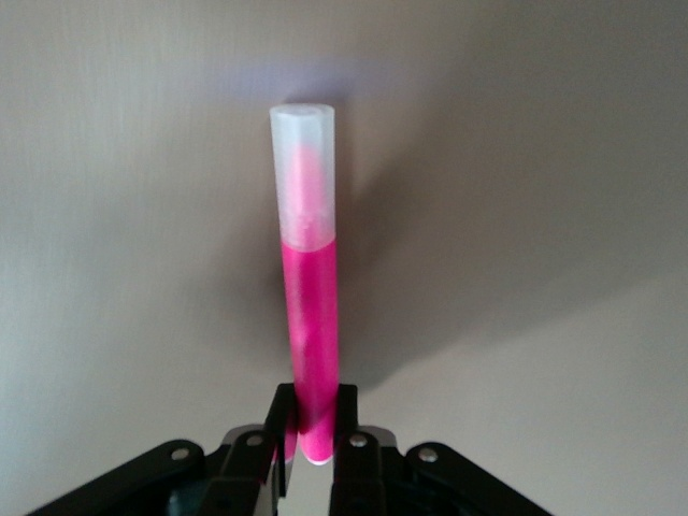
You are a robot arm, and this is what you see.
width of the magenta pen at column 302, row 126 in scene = 0.6 in
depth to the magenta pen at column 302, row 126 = 4.0 in
